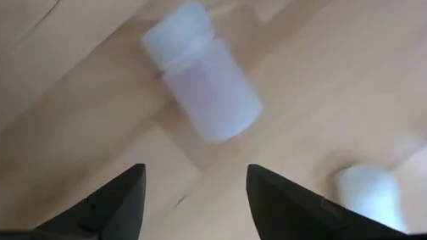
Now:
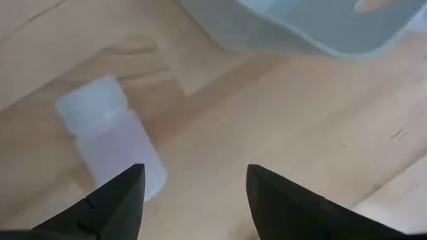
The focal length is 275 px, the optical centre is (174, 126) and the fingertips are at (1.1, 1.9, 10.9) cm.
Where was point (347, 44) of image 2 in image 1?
out of view
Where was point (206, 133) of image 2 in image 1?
[289, 60]
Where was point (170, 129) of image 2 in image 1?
[256, 57]
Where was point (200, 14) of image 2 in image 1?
out of view
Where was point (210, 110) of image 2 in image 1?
[291, 35]
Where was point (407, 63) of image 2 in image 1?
out of view
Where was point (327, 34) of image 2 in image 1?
out of view
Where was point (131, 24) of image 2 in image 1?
out of view
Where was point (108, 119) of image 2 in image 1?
[195, 50]
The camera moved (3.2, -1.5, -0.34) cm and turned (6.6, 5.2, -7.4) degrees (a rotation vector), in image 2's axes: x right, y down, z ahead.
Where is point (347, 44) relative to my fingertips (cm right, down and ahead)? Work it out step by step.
Same point in image 1: out of view, so can't triangulate
Depth by eye ≈ 9.7 cm
Right of the camera = (x - centre x) * depth / focal length = (347 - 174) * 9.7 / 275 = 6.1 cm
Down from the camera = (y - centre y) * depth / focal length = (44 - 126) * 9.7 / 275 = -2.9 cm
Offset = (right, down, depth) - fingertips = (6.1, -2.9, 9.7) - (1.1, 1.9, 10.9) = (5.0, -4.8, -1.2) cm
Is that point where the fingertips would close? no
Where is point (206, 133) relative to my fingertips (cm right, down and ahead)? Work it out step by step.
Same point in image 1: (289, 60)
Lens distortion: small
With the camera's turn undone = (289, 60) rotated by (-6.6, -5.2, 7.4) degrees = (264, 107)
Parallax in x = 264 - 206 = 58 px
Pixels from centre = 264 - 174 = 90 px
Depth = (focal length * move right - pixels from centre * move ahead) / parallax = (275 * 3.2 - 90 * (-0.34)) / 58 = (880 - (-30.6)) / 58 = 910.6 / 58 = 15.7 cm
Right of the camera = (x - centre x) * depth / focal length = (206 - 174) * 15.7 / 275 = 1.8 cm
Down from the camera = (y - centre y) * depth / focal length = (133 - 126) * 15.7 / 275 = 0.4 cm
Offset = (right, down, depth) - fingertips = (1.8, 0.4, 15.7) - (1.1, 1.9, 10.9) = (0.7, -1.5, 4.8) cm
Is that point where the fingertips would close? no
